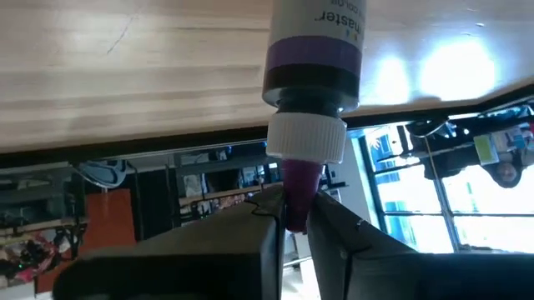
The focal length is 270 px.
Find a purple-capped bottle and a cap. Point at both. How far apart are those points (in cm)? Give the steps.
Purple-capped bottle: pixel (314, 53), depth: about 8.4 cm
Cap: pixel (306, 136), depth: about 8.7 cm
Gap in the image plane: about 2.6 cm
Depth gap = 8.7 - 8.4 = 0.3 cm
Distance = sqrt(gap in the image plane^2 + depth gap^2) = sqrt(2.6^2 + 0.3^2) = 2.6 cm
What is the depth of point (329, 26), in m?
0.084
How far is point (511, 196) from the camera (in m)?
2.877
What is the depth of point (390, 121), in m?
0.492
